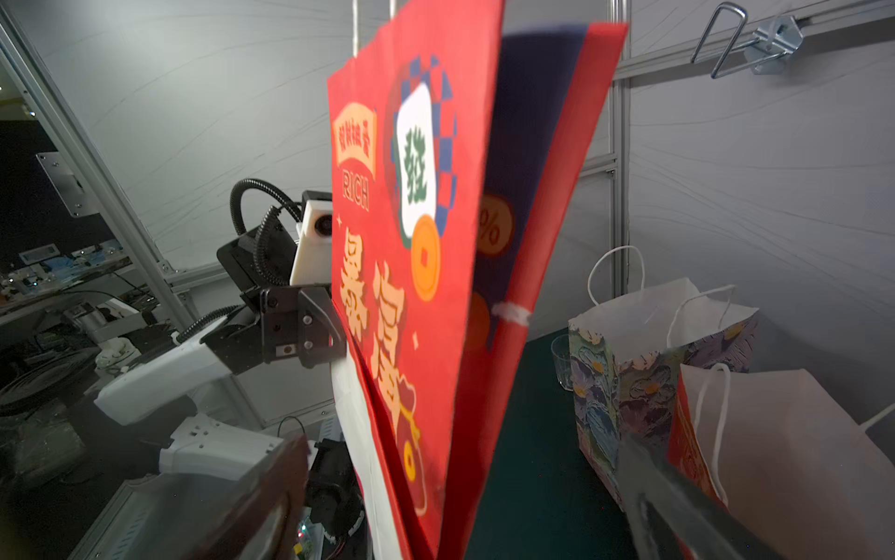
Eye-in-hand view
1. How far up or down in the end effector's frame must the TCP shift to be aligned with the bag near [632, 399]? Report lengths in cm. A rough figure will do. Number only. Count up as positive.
-23
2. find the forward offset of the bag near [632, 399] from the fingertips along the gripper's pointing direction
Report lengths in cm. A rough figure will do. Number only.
23
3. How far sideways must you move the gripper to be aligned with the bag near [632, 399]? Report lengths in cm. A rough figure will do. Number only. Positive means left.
-22
